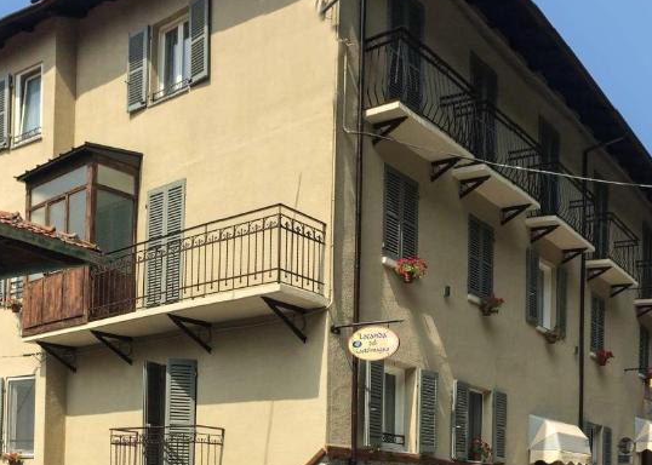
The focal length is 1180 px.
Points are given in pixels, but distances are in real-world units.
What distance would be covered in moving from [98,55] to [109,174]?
125 inches

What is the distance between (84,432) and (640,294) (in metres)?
17.1

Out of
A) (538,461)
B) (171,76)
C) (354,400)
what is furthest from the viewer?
(538,461)

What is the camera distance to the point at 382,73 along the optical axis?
18.7 m

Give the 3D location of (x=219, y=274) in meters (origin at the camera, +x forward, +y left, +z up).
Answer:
(18.46, 1.66, -0.65)

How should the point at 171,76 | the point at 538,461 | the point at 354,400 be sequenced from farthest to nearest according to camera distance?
the point at 538,461 > the point at 171,76 > the point at 354,400

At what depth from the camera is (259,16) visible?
18.9 m

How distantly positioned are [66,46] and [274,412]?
915cm

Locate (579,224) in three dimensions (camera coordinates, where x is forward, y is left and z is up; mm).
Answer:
(26597, -5761, 180)

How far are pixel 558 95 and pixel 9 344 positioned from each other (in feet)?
42.0

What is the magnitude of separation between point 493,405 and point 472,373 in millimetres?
1190

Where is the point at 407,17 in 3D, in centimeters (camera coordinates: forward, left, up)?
(1955, -136, 359)

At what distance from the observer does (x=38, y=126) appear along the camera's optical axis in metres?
23.1

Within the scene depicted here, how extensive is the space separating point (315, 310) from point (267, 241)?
4.35ft

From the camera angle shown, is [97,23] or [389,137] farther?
[97,23]

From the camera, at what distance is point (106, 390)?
814 inches

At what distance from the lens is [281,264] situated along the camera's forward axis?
57.3ft

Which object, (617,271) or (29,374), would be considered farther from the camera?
(617,271)

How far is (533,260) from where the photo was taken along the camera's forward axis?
2441cm

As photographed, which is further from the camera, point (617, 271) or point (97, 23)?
point (617, 271)

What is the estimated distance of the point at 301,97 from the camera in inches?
716

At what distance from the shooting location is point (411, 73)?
62.8ft

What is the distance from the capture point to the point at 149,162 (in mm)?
20701
